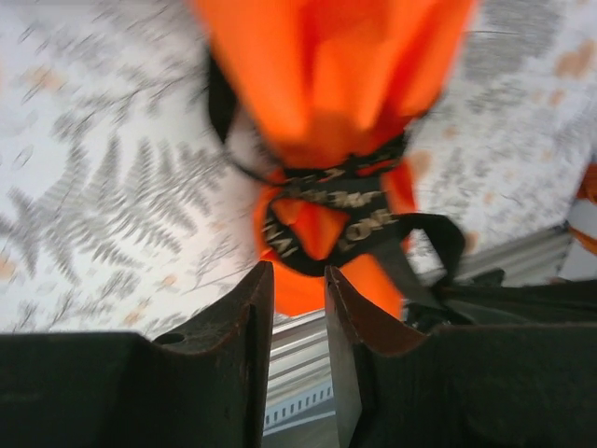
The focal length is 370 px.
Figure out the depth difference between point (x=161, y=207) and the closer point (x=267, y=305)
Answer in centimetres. About 14.1 centimetres further away.
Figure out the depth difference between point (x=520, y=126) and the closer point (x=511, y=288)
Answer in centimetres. About 21.5 centimetres further away.
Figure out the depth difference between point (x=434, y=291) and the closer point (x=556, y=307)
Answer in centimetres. About 3.5 centimetres further away.
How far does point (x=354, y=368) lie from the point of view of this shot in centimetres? 6.6 centimetres.
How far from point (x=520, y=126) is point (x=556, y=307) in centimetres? approx 31.2 centimetres
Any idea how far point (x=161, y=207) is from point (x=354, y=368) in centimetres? 23.3 centimetres or so.
